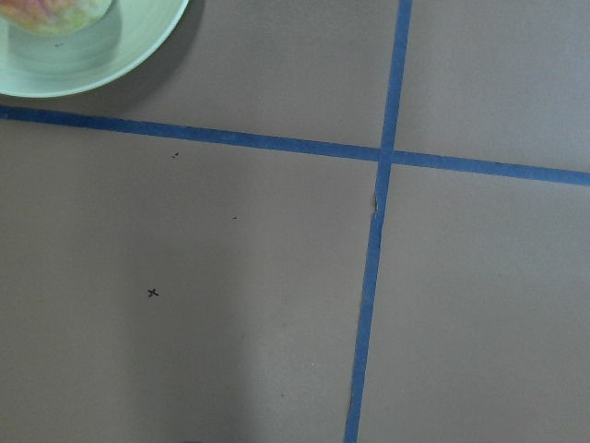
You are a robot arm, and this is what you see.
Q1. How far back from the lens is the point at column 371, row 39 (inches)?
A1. 12.7 inches.

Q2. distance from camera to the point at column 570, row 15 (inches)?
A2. 12.8 inches.

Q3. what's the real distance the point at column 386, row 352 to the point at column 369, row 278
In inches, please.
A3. 2.4 inches.

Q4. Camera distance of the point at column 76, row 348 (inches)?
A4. 13.0 inches.

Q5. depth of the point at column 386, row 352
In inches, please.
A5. 13.3 inches.

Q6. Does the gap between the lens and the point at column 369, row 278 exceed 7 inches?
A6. Yes.

